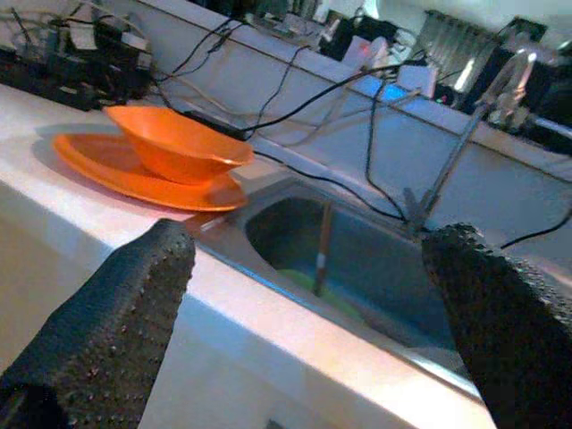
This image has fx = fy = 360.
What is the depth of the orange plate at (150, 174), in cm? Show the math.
Real span ≈ 22.9 cm
Opposite edges: (54, 140), (237, 206)
Apparent span = √((237 - 54)² + (206 - 140)²) = 195 px
Distance from the camera = focal length × real span / apparent span = 360 × 22.9 / 195 = 42.3 cm
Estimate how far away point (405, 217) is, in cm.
74.7
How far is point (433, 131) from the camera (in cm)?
70.1
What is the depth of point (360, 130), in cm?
74.7
